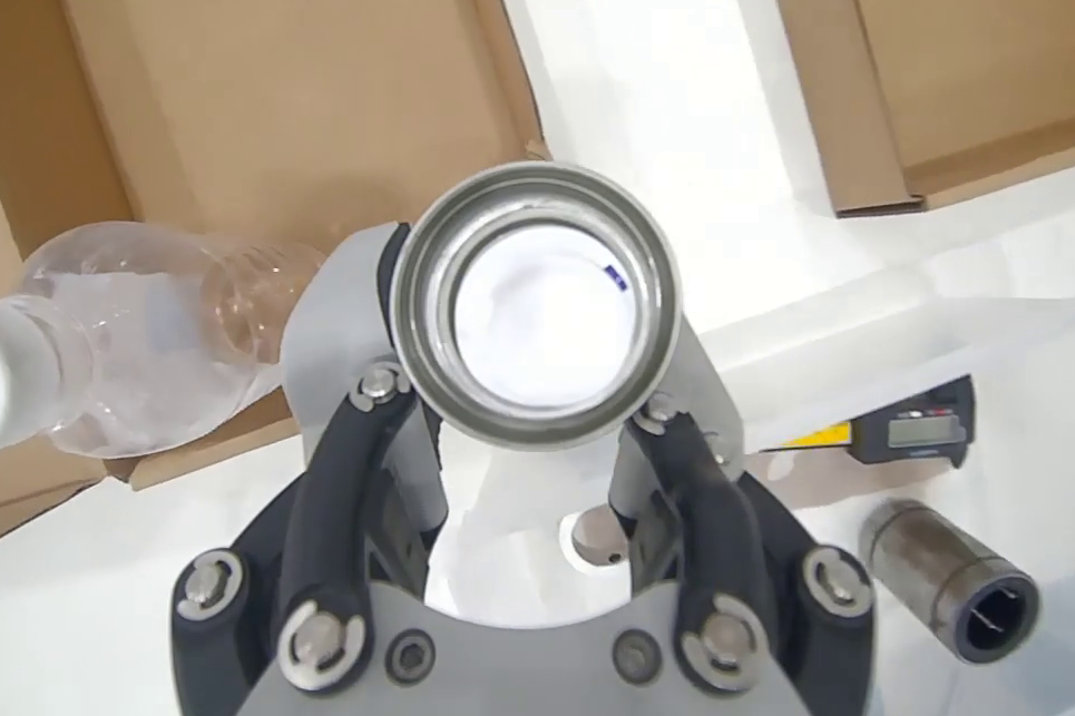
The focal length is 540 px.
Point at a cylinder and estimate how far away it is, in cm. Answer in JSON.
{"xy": [947, 577], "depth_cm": 24.2}
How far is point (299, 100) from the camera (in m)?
0.27
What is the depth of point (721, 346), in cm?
29.0
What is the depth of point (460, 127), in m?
0.27
